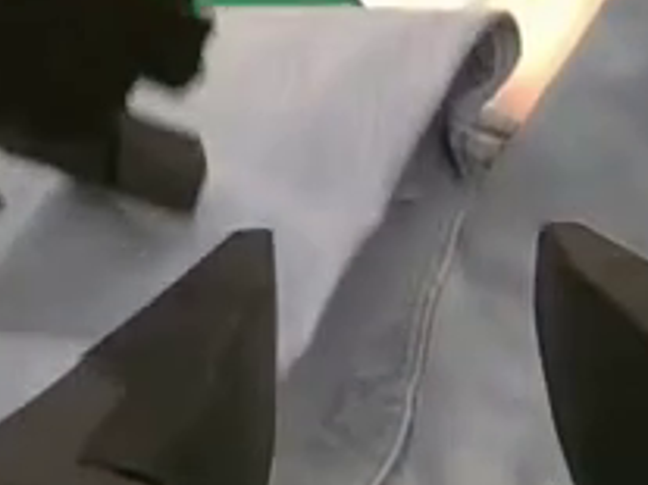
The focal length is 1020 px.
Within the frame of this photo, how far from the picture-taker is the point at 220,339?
0.078m

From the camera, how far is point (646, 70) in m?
0.327

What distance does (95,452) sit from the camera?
0.063m

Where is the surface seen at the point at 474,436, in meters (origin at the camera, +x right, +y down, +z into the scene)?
(0.051, 0.065, 0.359)

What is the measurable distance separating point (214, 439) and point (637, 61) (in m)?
0.287

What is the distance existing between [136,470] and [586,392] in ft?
0.152

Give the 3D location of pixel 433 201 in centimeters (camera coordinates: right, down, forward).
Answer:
(4.2, -1.6, 39.3)

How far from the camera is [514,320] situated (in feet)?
1.224

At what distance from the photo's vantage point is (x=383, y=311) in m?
0.380

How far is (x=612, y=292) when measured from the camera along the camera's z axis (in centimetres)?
8.7

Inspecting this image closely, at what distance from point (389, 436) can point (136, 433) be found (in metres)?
0.305

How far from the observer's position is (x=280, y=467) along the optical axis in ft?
1.196

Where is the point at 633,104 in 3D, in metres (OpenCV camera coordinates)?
(0.102, -0.046, 0.335)

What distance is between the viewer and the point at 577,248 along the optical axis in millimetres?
97

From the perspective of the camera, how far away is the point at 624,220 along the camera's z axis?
0.357 meters
